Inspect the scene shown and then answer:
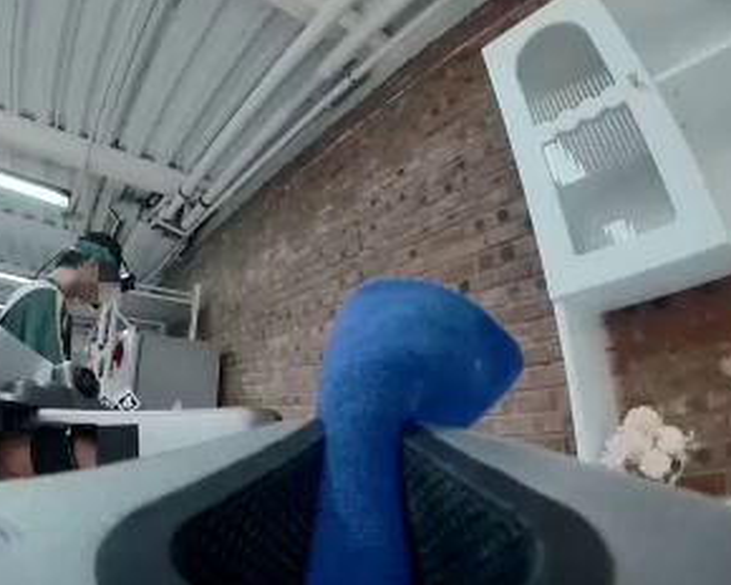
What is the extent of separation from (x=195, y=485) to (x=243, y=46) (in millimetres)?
2267

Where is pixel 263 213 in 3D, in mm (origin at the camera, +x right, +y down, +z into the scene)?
(-660, -501, 2355)

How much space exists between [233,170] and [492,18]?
1.67m

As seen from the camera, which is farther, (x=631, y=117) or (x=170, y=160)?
(x=170, y=160)

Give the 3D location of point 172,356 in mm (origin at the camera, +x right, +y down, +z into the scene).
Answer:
(-1115, 397, 2092)

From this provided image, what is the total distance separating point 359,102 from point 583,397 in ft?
5.57

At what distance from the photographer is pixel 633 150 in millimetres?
543

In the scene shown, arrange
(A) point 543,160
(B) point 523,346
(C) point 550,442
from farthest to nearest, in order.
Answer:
(B) point 523,346
(C) point 550,442
(A) point 543,160

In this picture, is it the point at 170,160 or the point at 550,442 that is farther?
the point at 170,160

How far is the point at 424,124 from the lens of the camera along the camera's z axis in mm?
1397

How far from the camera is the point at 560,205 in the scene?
0.64 metres

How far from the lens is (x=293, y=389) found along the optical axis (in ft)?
5.77

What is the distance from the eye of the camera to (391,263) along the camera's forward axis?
1.42 m

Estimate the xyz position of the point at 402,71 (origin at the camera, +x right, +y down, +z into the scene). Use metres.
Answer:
(0.172, -1.011, 1.559)

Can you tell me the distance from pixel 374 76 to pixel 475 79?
60.8 centimetres

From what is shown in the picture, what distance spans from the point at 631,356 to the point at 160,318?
339.1 centimetres

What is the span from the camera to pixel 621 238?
552mm

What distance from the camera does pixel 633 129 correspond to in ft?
1.78

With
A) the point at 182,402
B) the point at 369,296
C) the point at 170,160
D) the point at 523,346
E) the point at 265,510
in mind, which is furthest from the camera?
the point at 170,160

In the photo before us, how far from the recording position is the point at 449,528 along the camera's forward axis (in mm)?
85

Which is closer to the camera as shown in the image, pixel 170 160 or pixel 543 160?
pixel 543 160

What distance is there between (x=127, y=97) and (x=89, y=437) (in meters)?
2.71

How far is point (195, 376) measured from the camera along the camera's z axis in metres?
2.16
